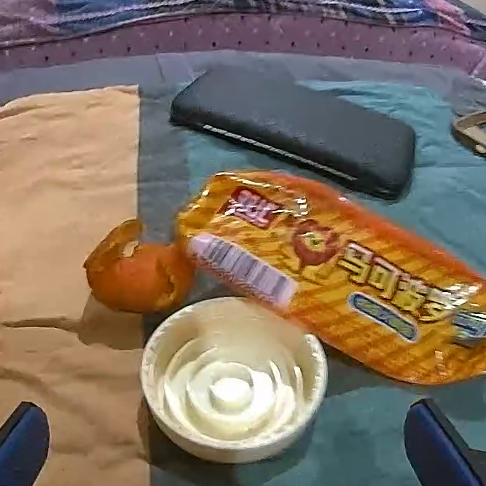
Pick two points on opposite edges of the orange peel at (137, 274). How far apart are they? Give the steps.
Real span ≈ 3.1 cm
Edge pixels: (116, 309), (158, 242)
Span in pixels = √((158 − 116)² + (309 − 242)²) = 79 px
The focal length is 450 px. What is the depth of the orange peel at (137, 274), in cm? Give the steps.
Depth = focal length × real span / span in pixels = 450 × 3.1 / 79 = 17.7 cm
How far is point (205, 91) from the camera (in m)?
0.28
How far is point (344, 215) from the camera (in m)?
0.18
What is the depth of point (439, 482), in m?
0.09
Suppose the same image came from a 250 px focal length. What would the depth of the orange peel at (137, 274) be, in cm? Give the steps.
Depth = focal length × real span / span in pixels = 250 × 3.1 / 79 = 9.8 cm
